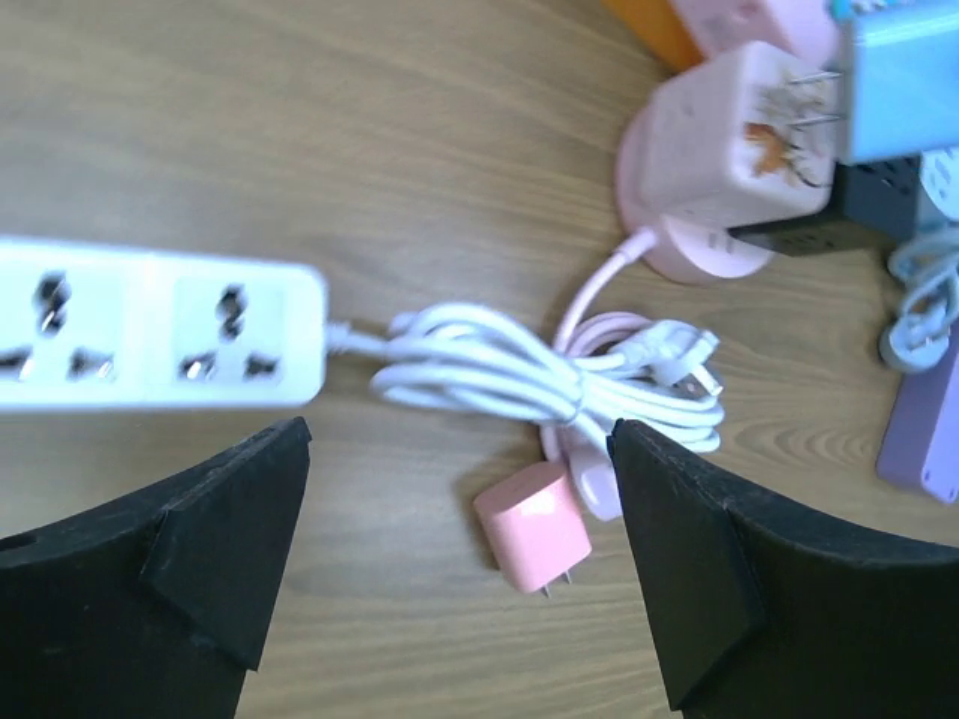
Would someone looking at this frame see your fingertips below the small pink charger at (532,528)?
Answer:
no
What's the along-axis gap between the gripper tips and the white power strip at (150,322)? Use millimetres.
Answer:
about 45 mm
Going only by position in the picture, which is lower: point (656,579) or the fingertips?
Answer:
point (656,579)
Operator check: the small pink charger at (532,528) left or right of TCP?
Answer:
right
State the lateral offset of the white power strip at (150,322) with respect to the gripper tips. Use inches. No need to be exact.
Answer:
4 in left
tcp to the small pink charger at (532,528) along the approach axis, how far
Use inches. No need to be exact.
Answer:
about 1 in
